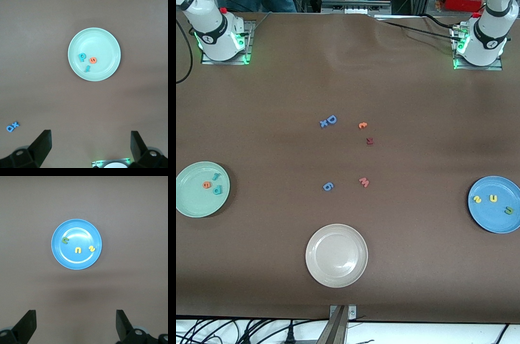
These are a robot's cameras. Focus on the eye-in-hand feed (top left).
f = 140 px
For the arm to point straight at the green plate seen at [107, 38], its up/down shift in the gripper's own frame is nineteen centimetres up.
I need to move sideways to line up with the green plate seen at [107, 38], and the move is four centimetres to the right.
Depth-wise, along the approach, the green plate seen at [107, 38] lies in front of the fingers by thirty-seven centimetres.
